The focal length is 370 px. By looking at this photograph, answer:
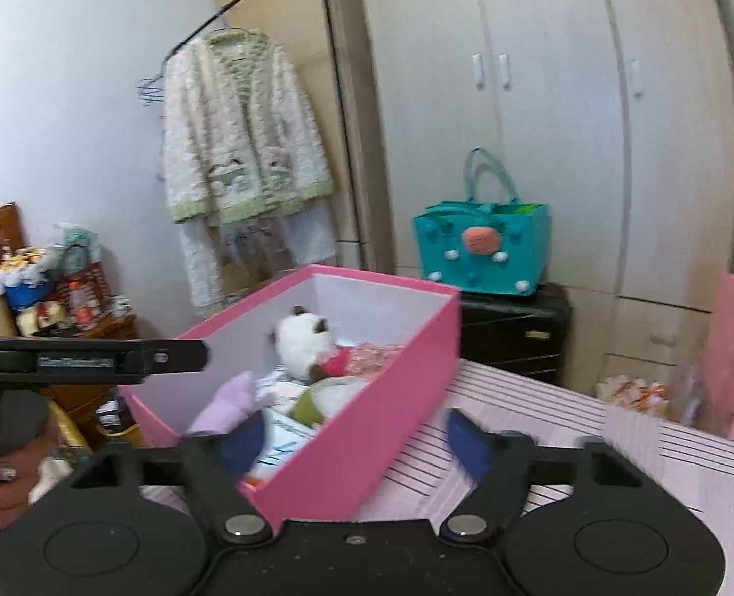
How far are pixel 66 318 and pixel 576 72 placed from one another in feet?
5.737

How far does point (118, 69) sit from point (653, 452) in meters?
1.886

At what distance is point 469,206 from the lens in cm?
92.3

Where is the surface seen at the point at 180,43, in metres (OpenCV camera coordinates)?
(-0.716, -1.036, 1.101)

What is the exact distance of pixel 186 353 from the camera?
0.640ft

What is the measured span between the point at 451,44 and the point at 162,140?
1.207 m

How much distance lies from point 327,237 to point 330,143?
35.8 cm

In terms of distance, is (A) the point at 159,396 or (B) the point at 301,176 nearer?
(A) the point at 159,396

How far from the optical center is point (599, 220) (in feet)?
2.762

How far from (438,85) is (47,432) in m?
1.091

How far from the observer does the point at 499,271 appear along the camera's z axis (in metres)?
0.858

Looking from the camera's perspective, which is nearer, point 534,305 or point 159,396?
point 159,396

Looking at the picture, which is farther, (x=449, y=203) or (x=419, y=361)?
(x=449, y=203)

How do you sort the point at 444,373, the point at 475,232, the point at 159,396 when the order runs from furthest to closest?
the point at 475,232 → the point at 444,373 → the point at 159,396

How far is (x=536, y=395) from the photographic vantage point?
375 mm

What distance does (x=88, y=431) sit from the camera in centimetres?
100.3

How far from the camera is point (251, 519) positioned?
0.177ft

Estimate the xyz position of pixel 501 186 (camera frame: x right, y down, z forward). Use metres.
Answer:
(0.365, -0.310, 0.948)

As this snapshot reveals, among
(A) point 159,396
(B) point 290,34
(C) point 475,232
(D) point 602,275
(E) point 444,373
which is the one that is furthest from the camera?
(B) point 290,34

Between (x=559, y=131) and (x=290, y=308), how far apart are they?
817 millimetres

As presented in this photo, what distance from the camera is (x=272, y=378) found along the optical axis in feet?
1.427

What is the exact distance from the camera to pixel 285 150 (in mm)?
1181

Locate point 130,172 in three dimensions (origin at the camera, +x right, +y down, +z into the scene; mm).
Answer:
(-972, -548, 1278)
